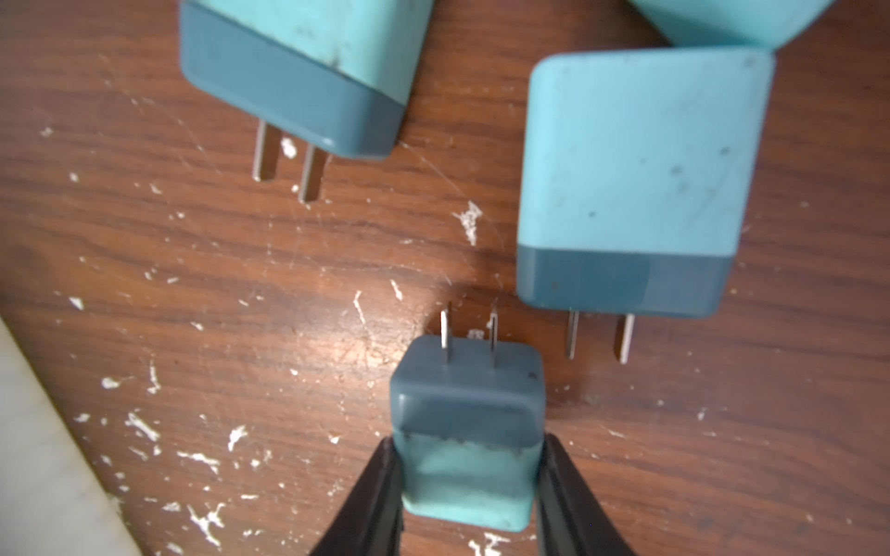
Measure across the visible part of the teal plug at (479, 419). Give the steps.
Real size ≈ 3.8 cm
Edges: (391, 410), (543, 426)
Size in pixels = √((543 - 391)² + (426 - 410)²) = 153 px
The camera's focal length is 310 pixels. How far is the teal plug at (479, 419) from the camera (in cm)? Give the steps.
Depth = focal length × real size / size in pixels = 310 × 3.8 / 153 = 7.7 cm
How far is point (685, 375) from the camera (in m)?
0.095
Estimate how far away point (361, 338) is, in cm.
11.0
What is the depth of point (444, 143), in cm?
8.6
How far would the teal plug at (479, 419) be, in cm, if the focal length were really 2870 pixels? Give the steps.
Depth = focal length × real size / size in pixels = 2870 × 3.8 / 153 = 71.3 cm
